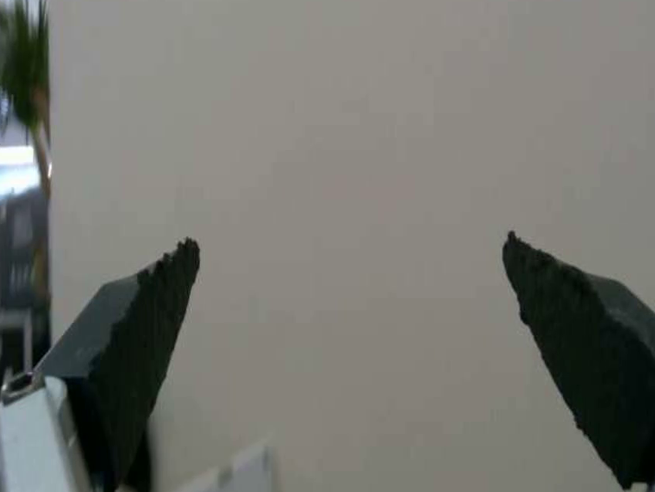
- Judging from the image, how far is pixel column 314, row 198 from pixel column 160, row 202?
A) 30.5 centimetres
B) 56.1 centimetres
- B)
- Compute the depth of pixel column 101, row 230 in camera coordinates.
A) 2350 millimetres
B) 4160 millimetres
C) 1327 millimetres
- C)
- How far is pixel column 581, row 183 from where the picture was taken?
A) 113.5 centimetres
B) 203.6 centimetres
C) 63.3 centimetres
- C)
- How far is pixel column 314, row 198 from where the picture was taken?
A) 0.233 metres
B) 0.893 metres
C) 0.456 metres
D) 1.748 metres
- B)
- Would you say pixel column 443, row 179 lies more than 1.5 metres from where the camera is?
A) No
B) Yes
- A)
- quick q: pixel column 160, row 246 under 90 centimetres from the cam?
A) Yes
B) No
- B)
